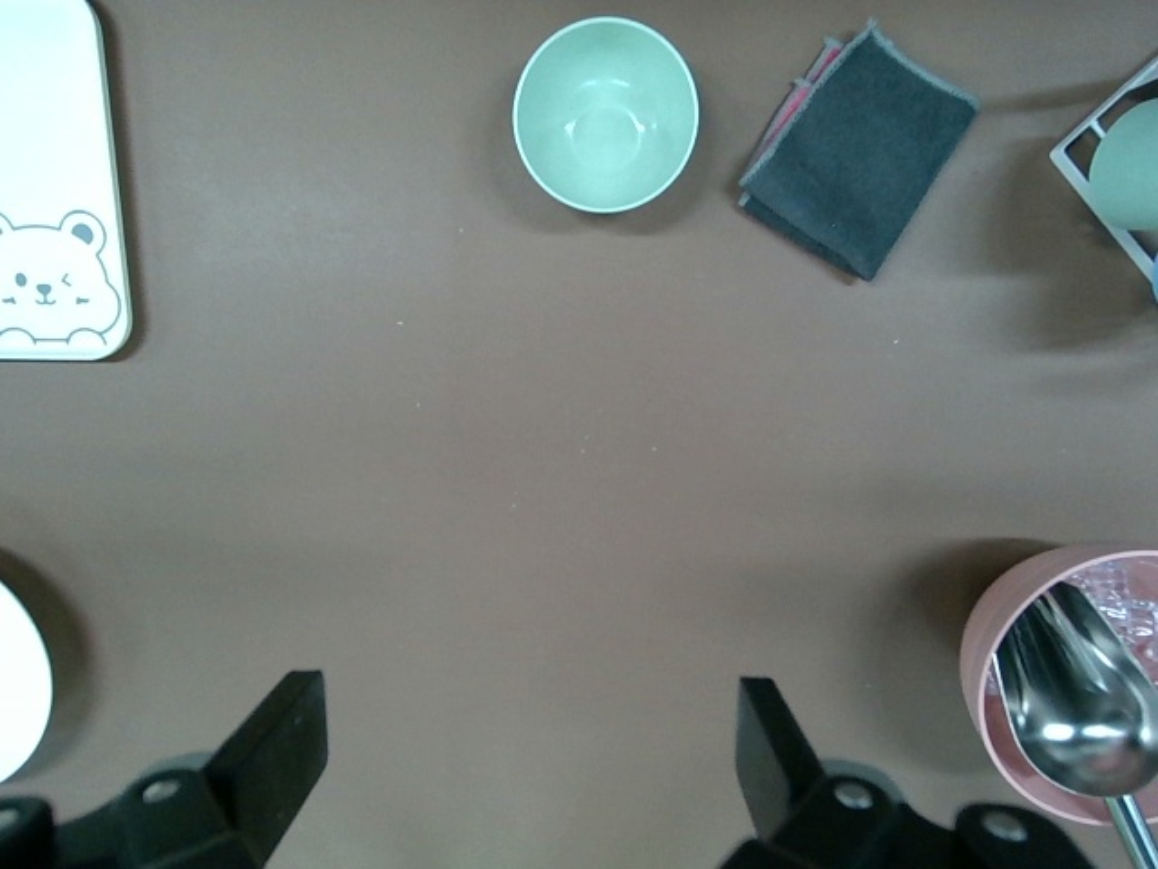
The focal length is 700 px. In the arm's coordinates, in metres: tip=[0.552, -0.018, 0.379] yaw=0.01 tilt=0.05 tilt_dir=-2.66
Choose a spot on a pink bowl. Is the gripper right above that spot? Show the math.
Pink bowl: at (1015, 589)
Where the gripper would land: (587, 445)
Offset right in the image ≈ 0.293 m
Offset up in the image ≈ -0.090 m
Image right, in the arm's axes = (cos(yaw), sin(yaw)) = (cos(0.01), sin(0.01)) = (1.000, 0.010)
Image up, in the arm's axes = (-sin(yaw), cos(yaw)) = (-0.010, 1.000)
Move = offset right × image right + offset up × image up = 0.293 × (1.000, 0.010) + (-0.090) × (-0.010, 1.000) = (0.294, -0.087) m
New position = tip + move = (0.552, -0.018) + (0.294, -0.087) = (0.846, -0.105) m
Distance to move = √(0.294² + (-0.087)²) = 0.307 m
Lined up (within 0.02 m)? 0.307 ≥ 0.02, so no
